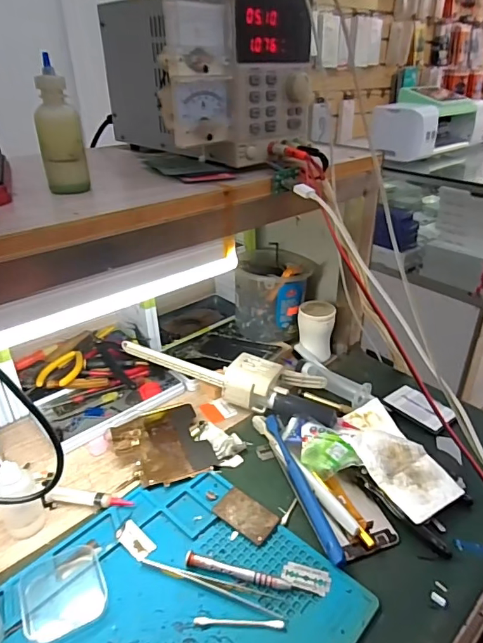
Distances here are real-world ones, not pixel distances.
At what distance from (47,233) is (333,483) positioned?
1.189ft

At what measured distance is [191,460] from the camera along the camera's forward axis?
1.683 feet

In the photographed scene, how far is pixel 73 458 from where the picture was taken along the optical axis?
0.544 m

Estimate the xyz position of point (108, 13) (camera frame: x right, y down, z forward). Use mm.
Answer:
(-159, -367, 539)

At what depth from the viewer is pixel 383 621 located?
1.212 feet

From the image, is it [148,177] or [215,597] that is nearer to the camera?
[215,597]

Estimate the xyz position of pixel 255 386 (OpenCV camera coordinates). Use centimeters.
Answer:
(1.7, 8.0, 56.6)

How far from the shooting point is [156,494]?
0.481 meters

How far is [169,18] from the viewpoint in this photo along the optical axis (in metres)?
0.362

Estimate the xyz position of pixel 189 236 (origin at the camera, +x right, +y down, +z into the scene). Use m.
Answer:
(-0.048, -0.078, 0.418)

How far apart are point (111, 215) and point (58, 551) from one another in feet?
1.021

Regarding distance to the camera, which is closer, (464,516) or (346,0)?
(464,516)

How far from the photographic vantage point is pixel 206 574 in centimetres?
40.2

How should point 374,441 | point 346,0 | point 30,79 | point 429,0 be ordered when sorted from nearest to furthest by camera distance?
point 374,441 < point 30,79 < point 346,0 < point 429,0

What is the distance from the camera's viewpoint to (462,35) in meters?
2.278

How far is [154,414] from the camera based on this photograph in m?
0.581

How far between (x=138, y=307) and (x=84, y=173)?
0.941 feet

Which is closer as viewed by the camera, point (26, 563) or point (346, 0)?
point (26, 563)

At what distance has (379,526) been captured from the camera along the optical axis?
1.445ft

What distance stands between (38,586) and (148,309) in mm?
366

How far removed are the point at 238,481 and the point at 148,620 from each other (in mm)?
157

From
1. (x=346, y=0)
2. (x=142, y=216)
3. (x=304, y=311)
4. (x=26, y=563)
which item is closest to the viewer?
(x=142, y=216)

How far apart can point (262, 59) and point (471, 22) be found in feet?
8.251
